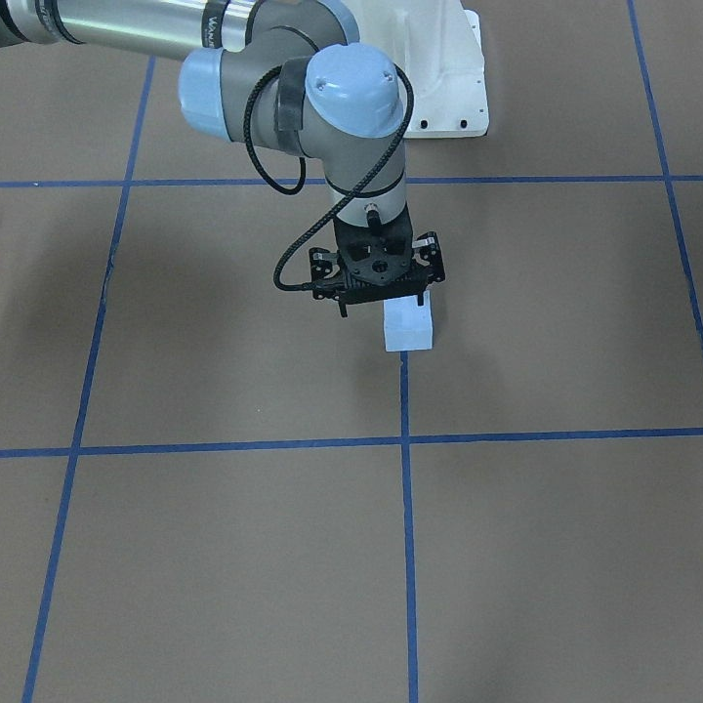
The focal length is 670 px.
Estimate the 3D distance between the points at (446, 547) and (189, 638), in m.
0.295
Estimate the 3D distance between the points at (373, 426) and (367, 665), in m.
0.271
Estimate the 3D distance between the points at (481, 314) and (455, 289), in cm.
5.2
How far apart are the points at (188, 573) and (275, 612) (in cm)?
10.8
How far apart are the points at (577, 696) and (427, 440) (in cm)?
32.9
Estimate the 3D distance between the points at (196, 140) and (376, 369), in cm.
46.5
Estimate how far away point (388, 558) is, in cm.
77.8
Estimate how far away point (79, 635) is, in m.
0.728
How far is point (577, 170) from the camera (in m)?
1.016
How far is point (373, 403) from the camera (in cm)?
85.2
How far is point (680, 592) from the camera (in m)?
0.774
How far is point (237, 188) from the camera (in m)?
0.974
